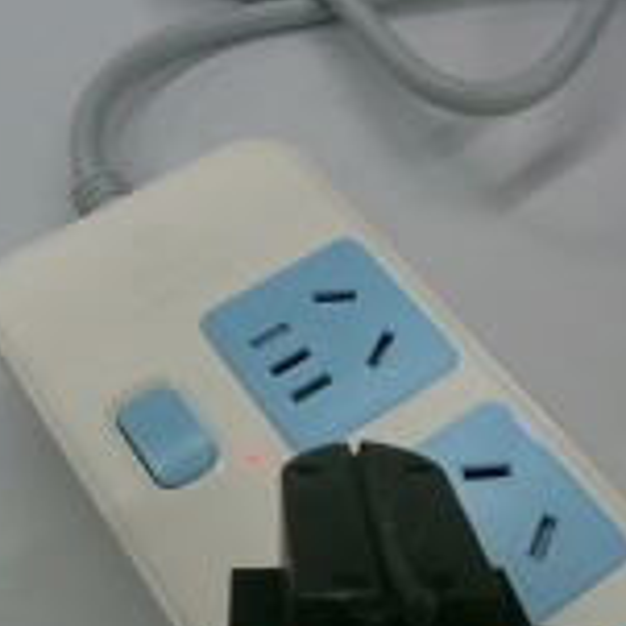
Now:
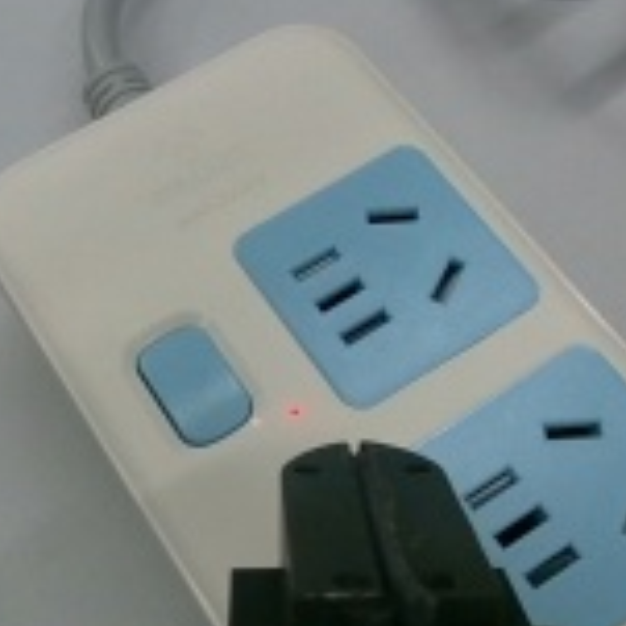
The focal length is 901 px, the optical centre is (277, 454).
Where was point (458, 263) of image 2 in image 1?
[389, 335]
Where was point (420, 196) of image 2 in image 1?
[359, 280]
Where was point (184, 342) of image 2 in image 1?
[158, 401]
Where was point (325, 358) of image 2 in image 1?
[277, 414]
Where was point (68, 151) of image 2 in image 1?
[59, 242]
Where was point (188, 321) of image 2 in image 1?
[162, 383]
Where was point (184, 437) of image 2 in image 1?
[157, 480]
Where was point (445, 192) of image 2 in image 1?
[380, 277]
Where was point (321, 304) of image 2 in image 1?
[274, 369]
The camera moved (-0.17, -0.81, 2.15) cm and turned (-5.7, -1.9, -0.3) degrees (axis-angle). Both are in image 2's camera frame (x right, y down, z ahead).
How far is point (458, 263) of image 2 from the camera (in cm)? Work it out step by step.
Same point in image 1: (389, 335)
Lens distortion: small
Corrected for the turn = (389, 335) rotated by (5.7, 1.9, 0.3) degrees = (423, 242)
Disparity in x = 423 − 458 = -35 px
Pixels from centre = 423 − 277 = 146 px
Depth = (focal length × move right − pixels from centre × move ahead) ÷ disparity = (901 × (-0.17) − 146 × 2.15) ÷ (-35) = (-153.17 − 313.9) ÷ (-35) = -467.07 ÷ (-35) = 13.3 cm
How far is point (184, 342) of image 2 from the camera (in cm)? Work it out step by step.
Same point in image 1: (158, 401)
Lens distortion: small
Corrected for the turn = (158, 401) rotated by (5.7, 1.9, 0.3) degrees = (188, 310)
Disparity in y = 310 − 342 = -32 px
Pixels from centre = 310 − 454 = -144 px
Depth = (focal length × move down − pixels from centre × move ahead) ÷ disparity = (901 × (-0.81) − (-144) × 2.15) ÷ (-32) = (-729.81 − (-309.6)) ÷ (-32) = -420.21 ÷ (-32) = 13.1 cm
